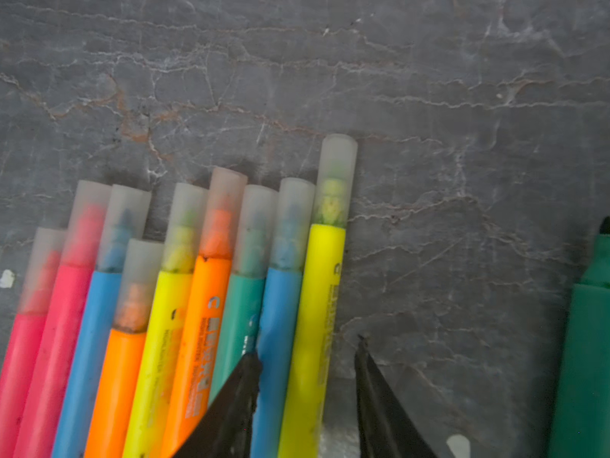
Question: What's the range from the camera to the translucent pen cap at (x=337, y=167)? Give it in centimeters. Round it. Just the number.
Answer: 11

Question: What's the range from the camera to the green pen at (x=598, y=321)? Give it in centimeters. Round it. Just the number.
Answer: 9

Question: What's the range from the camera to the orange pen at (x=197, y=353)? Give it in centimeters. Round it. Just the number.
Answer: 10

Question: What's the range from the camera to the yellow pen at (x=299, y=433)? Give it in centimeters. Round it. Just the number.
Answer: 10

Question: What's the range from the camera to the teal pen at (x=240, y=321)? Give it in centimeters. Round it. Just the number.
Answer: 10

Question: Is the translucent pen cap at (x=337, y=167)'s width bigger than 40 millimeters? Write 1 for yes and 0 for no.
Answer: 0

